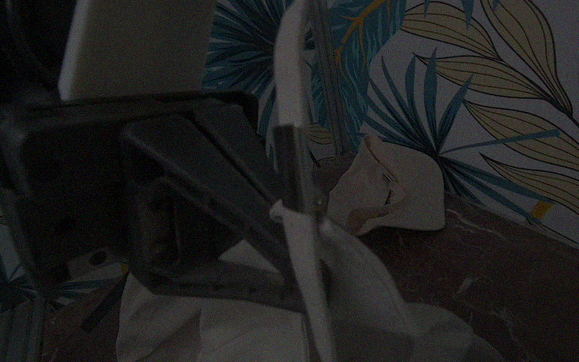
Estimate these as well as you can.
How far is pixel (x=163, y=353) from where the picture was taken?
Roughly 39.6 centimetres.
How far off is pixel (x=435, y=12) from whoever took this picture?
Roughly 51.9 centimetres.
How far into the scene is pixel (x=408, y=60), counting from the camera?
Roughly 60.1 centimetres.
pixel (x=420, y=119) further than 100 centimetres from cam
No.
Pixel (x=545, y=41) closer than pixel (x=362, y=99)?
Yes.
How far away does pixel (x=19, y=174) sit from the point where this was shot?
Roughly 10.0 centimetres.
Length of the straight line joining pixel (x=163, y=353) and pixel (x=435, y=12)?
Roughly 61.9 centimetres.
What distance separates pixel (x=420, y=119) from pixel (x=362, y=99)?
Roughly 17.5 centimetres.
